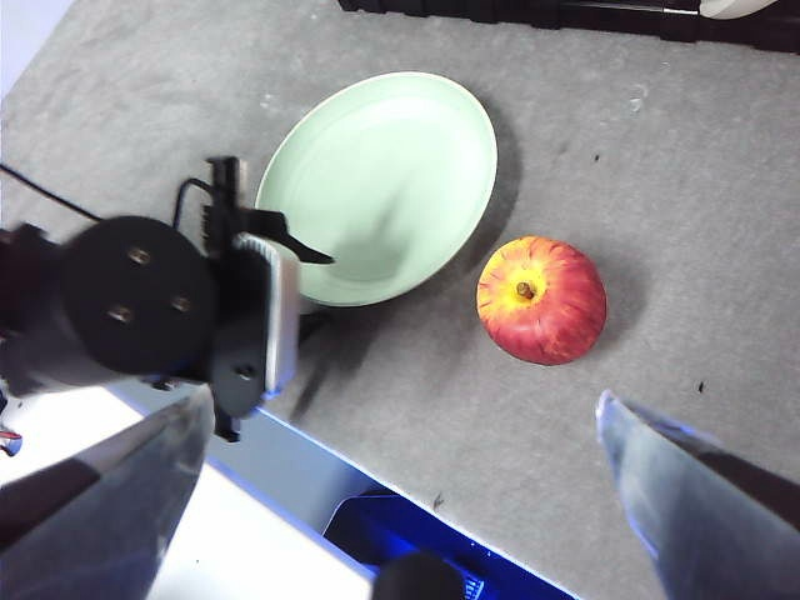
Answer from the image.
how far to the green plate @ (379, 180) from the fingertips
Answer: 34 cm
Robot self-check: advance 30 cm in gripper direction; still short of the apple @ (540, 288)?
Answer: no
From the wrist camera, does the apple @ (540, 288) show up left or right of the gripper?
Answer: right
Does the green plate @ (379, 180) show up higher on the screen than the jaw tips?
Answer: yes
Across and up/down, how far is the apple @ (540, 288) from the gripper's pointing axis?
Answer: right by 7 cm, down by 3 cm
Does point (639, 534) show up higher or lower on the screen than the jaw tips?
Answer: lower
